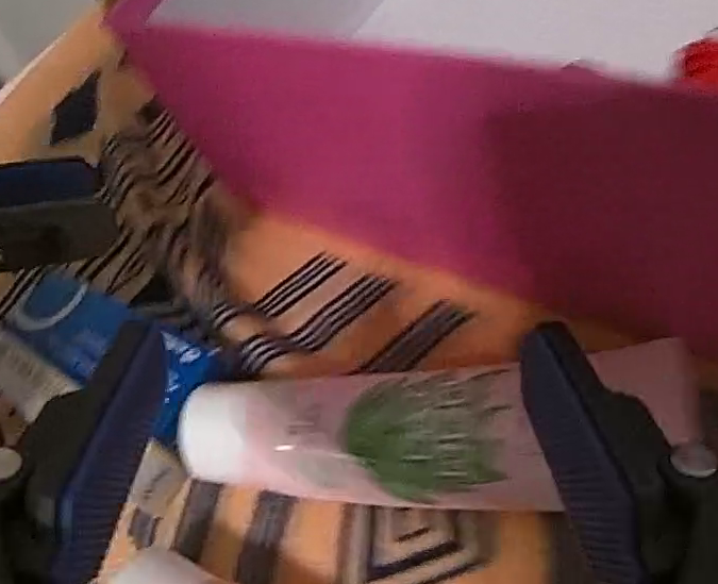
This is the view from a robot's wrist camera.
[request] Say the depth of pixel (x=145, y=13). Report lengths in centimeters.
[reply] 22.9 centimeters
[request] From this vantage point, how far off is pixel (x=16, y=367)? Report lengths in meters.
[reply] 0.237 meters
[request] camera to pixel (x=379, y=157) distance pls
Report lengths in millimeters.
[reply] 184 millimeters
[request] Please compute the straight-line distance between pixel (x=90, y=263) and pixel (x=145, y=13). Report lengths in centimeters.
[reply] 12.5 centimeters
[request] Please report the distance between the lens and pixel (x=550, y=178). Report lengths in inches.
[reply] 5.9 inches
